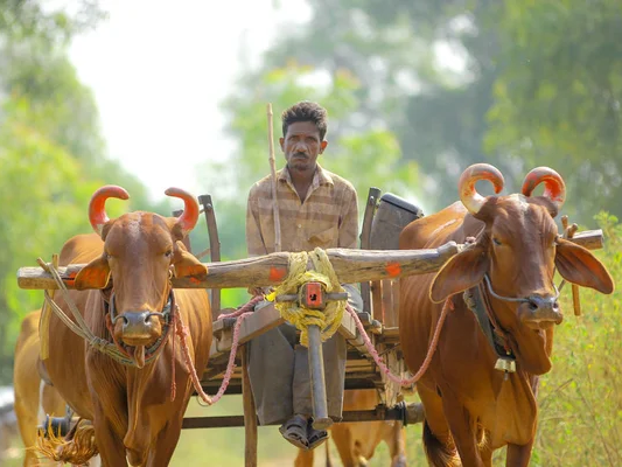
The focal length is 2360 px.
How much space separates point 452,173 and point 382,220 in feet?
197

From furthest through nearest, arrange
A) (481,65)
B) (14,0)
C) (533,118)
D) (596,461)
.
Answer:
(481,65), (533,118), (14,0), (596,461)

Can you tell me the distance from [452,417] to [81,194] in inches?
1468

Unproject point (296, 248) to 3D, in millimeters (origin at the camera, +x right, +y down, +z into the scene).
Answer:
(-94, 98, 15893)

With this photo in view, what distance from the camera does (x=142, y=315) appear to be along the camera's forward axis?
11.5 meters

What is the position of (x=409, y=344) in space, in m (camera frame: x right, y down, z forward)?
(0.62, 0.70, 14.82)

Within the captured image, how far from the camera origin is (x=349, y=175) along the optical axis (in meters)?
67.5

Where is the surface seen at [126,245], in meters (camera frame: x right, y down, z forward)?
(-0.94, 0.06, 12.00)

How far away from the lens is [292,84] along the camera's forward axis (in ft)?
247

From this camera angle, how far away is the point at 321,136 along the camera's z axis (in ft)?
53.3

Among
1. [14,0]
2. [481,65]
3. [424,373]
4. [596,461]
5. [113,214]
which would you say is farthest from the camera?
[481,65]

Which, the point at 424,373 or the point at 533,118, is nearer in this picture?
the point at 424,373

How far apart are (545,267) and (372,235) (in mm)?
4786

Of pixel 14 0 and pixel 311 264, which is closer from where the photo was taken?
pixel 311 264

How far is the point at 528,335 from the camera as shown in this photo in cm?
1220

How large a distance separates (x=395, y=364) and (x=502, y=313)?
3823 mm

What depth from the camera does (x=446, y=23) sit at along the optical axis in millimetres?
79683

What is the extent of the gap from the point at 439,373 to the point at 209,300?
3.06 meters

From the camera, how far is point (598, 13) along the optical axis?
117 ft

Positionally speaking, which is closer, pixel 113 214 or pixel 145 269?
pixel 145 269

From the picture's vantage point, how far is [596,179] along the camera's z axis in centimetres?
3728

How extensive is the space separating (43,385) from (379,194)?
4508 millimetres

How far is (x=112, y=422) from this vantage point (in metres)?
13.2
